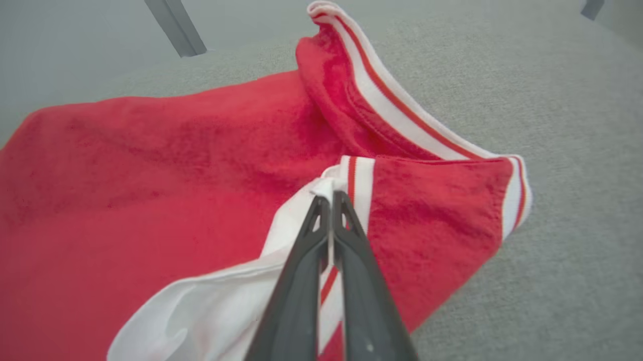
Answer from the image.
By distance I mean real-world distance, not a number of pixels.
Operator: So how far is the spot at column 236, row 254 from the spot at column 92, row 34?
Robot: around 29 in
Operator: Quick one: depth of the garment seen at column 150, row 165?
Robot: around 6 in
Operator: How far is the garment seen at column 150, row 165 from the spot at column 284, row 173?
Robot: around 4 in
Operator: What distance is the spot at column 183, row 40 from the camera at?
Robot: around 23 in
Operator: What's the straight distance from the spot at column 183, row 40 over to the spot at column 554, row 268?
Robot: around 29 in
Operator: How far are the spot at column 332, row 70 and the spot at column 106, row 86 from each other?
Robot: around 13 in
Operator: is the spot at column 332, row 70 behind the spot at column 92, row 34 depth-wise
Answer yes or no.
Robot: no
